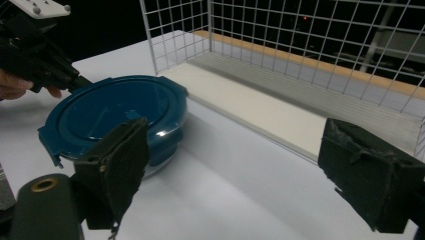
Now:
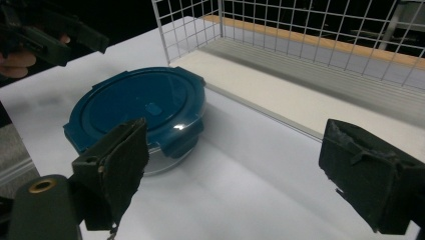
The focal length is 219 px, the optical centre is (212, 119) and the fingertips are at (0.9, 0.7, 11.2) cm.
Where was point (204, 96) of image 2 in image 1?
[186, 106]
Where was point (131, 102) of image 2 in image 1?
[112, 109]
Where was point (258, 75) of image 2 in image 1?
[243, 89]
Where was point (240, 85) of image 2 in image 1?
[225, 98]
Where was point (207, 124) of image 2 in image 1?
[188, 134]
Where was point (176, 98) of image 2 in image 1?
[159, 106]
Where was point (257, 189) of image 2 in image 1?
[236, 201]
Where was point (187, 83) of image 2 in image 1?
[170, 92]
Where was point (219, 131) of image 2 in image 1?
[199, 141]
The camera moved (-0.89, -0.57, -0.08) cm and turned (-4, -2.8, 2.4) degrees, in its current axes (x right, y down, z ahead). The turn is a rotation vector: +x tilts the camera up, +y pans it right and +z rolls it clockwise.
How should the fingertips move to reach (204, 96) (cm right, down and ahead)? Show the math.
Match in image 1: (186, 106)
Lens distortion: small
Without the rotation = (186, 106) rotated by (4, 2.8, -2.4) degrees = (196, 92)
Shift in x = 196 - 204 = -8 px, too small to triangulate
Estimated depth ≈ 23.8 cm
Right of the camera = (x - centre x) * depth / focal length = (204 - 212) * 23.8 / 219 = -0.9 cm
Down from the camera = (y - centre y) * depth / focal length = (96 - 119) * 23.8 / 219 = -2.5 cm
From the fingertips = (right, down, depth) - fingertips = (-0.9, -2.5, 23.8) - (0.9, 0.7, 11.2) = (-1.8, -3.2, 12.6) cm
Would the fingertips close on that exact spot? no
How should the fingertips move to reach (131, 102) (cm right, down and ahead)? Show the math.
Match in image 1: (112, 109)
Lens distortion: small
Without the rotation = (112, 109) rotated by (4, 2.8, -2.4) degrees = (124, 98)
Shift in x = 124 - 131 = -7 px, too small to triangulate
Estimated depth ≈ 23.7 cm
Right of the camera = (x - centre x) * depth / focal length = (131 - 212) * 23.7 / 219 = -8.8 cm
Down from the camera = (y - centre y) * depth / focal length = (102 - 119) * 23.7 / 219 = -1.8 cm
From the fingertips = (right, down, depth) - fingertips = (-8.8, -1.8, 23.7) - (0.9, 0.7, 11.2) = (-9.7, -2.5, 12.5) cm
Would the fingertips close on that exact spot? no
